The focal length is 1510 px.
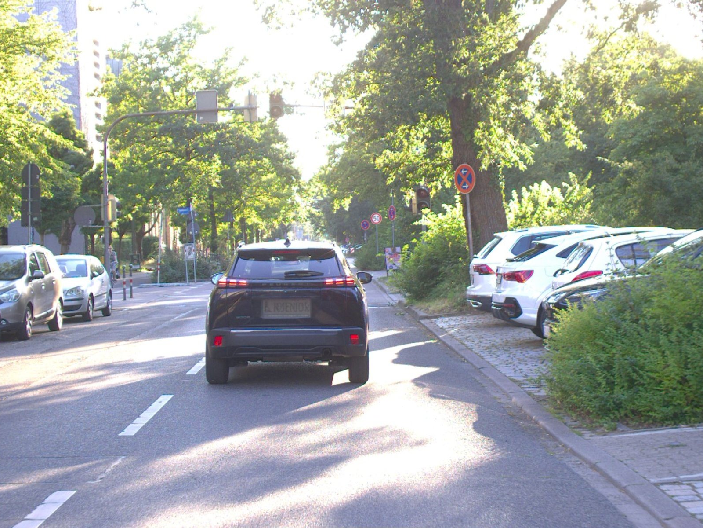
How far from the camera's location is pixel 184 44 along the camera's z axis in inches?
2808

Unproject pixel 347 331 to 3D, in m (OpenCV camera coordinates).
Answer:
(-0.04, 0.68, 15.26)

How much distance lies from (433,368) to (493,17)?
36.9 ft

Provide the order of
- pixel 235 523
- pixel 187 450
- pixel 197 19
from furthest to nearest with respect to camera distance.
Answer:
1. pixel 197 19
2. pixel 187 450
3. pixel 235 523

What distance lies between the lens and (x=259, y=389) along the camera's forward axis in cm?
1577

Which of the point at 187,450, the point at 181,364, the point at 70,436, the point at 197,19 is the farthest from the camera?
the point at 197,19

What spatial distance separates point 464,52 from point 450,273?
7072mm

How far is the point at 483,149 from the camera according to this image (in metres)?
30.4

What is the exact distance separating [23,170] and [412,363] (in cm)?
2218

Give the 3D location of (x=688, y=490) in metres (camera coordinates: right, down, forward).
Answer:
(2.06, 1.38, 9.23)

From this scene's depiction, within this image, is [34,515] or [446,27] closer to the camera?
[34,515]

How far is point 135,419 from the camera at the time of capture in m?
13.1

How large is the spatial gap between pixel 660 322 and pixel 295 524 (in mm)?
5859

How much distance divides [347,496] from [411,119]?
60.7ft

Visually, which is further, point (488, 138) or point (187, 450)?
point (488, 138)

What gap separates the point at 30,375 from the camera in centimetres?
1795

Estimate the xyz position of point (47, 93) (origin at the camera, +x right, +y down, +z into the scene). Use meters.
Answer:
(-8.62, -4.79, 42.67)

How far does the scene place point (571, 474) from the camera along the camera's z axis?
10.3 metres

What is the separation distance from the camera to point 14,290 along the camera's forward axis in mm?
26090

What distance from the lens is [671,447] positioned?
1102 centimetres

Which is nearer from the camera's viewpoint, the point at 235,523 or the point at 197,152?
the point at 235,523

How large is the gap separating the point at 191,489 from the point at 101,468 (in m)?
1.17

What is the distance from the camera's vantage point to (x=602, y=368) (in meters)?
13.1
